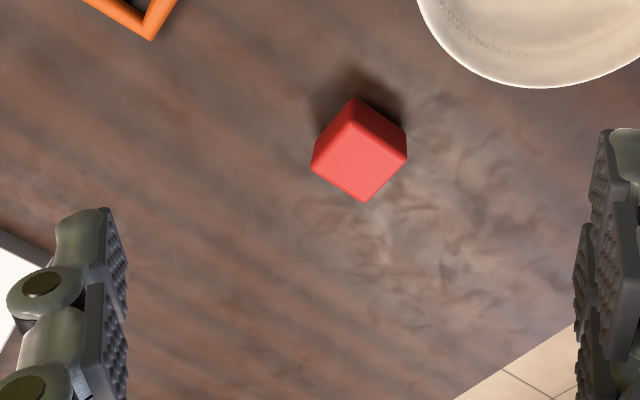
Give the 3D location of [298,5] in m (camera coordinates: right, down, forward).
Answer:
(-0.014, -0.129, 0.374)

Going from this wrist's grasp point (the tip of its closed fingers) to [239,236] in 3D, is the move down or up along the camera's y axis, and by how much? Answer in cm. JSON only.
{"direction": "down", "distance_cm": 2.6}

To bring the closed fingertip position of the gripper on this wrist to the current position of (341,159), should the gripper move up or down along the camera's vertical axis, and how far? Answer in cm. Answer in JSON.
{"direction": "up", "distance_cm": 3.4}

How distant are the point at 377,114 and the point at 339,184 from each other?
2.26 inches

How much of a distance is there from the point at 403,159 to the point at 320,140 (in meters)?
0.064

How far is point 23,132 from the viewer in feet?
1.494

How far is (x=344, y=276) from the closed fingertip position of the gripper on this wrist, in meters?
0.375

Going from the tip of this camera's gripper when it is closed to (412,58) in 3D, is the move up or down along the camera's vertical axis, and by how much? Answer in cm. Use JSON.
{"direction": "up", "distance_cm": 10.3}

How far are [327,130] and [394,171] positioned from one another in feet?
0.192

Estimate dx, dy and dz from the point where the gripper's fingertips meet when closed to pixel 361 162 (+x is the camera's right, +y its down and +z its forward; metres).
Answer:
(0.022, -0.032, 0.248)

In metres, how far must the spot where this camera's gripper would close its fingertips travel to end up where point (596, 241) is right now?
0.058

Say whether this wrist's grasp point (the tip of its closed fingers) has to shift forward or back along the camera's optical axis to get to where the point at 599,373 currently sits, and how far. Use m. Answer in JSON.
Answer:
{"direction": "back", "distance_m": 0.042}

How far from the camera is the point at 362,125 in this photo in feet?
1.249

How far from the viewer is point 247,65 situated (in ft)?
1.320

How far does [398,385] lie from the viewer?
1.971 feet

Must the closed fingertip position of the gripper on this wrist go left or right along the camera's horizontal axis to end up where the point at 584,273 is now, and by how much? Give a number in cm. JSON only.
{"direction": "right", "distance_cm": 5.6}

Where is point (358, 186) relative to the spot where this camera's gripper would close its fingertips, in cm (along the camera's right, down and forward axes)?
(2.1, -1.5, 26.1)

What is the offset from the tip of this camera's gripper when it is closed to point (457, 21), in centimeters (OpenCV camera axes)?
(7.7, -11.4, 19.7)

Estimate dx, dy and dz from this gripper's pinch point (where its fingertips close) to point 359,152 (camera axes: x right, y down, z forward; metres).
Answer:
(0.021, -0.039, 0.244)

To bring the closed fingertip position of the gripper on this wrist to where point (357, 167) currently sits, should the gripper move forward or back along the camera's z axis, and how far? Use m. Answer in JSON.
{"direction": "forward", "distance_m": 0.251}
